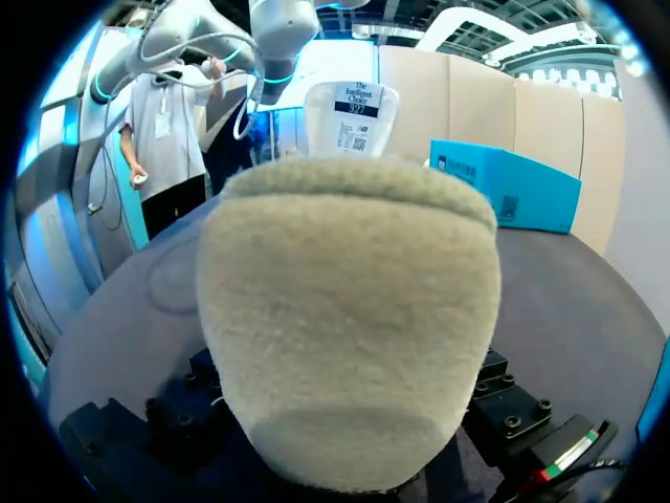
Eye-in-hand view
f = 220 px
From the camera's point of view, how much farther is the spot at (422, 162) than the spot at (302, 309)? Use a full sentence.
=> The additional distance from the camera to the spot at (422, 162), beyond the spot at (302, 309), is 1.78 meters.
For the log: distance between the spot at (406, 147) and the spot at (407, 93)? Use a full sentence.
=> The vector from the spot at (406, 147) to the spot at (407, 93) has a length of 0.52 meters.
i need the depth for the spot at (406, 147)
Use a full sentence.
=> The spot at (406, 147) appears at a camera distance of 1.76 meters.
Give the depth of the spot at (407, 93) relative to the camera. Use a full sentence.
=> The spot at (407, 93) lies at roughly 1.49 meters from the camera.
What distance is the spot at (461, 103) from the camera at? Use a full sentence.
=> The camera is separated from the spot at (461, 103) by 1.46 meters.
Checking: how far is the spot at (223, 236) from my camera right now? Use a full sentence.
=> From the lens, the spot at (223, 236) is about 0.04 meters away.
